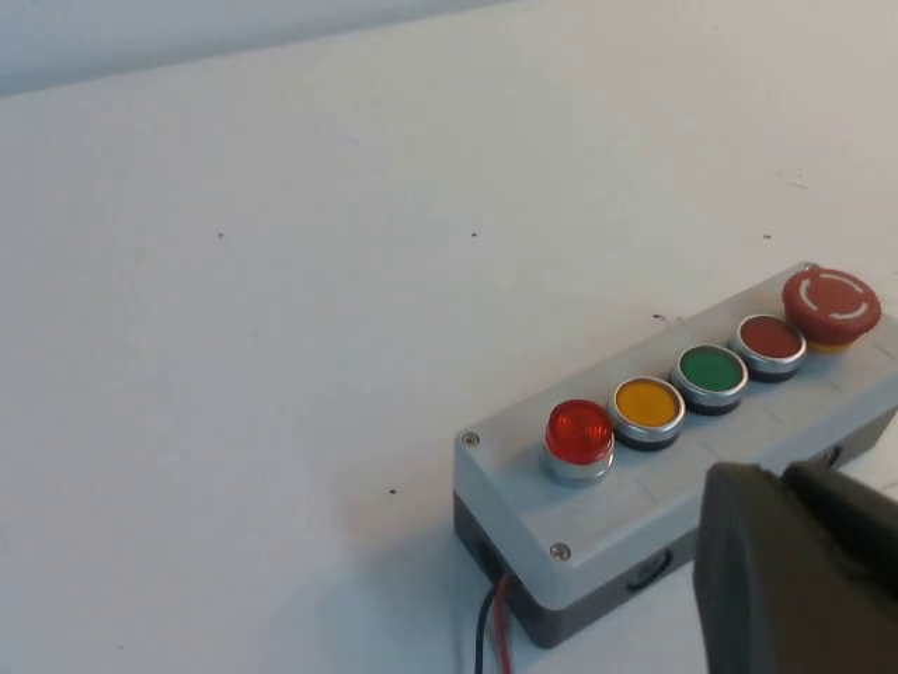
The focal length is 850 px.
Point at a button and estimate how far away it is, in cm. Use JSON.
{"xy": [647, 407], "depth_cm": 32.6}
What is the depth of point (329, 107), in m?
0.629
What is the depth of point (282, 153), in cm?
59.0
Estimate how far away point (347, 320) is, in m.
0.476
